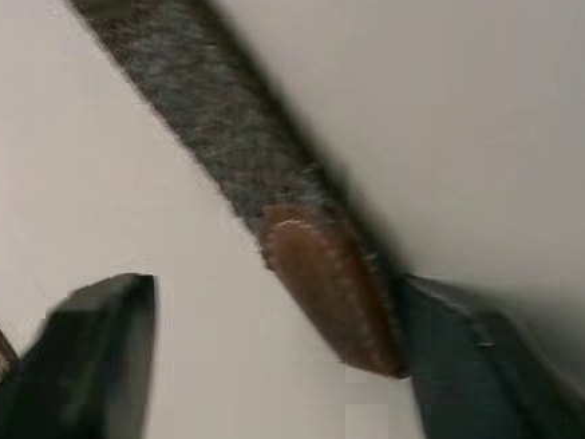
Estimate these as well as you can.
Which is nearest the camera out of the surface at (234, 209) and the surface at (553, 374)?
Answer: The nearer one is the surface at (553, 374).
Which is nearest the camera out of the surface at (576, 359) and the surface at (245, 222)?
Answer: The nearer one is the surface at (576, 359).
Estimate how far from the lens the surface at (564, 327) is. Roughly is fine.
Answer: Somewhere near 80 mm.
